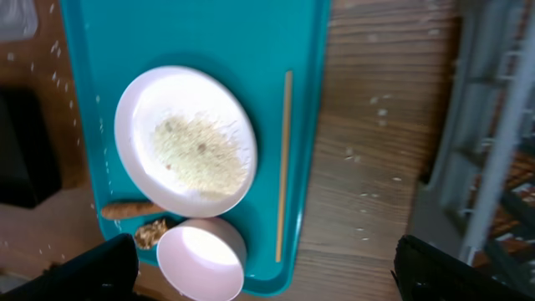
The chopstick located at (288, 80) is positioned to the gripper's right.
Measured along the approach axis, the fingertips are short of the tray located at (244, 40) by 9.0 inches.
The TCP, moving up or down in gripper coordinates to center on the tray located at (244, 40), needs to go 2.3 inches up.
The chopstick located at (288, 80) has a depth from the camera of 10.9 inches.
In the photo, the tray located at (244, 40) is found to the left of the gripper.
